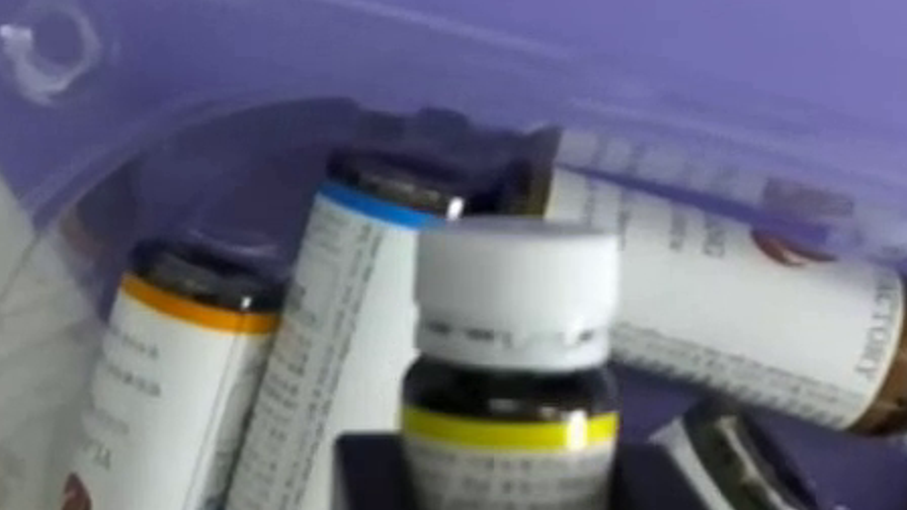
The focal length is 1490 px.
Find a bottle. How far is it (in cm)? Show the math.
Position in the image: (195, 310)
Edge pixels: (81, 426), (231, 469)
Span in the image = sqrt((231 - 81)^2 + (469 - 426)^2) = 156 px
Real span: about 2.3 cm
Distance from the camera = focal length * real span / span in the image = 1490 * 2.3 / 156 = 22.0 cm
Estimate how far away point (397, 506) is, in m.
0.148
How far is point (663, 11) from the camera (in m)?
0.215
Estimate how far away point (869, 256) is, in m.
0.206
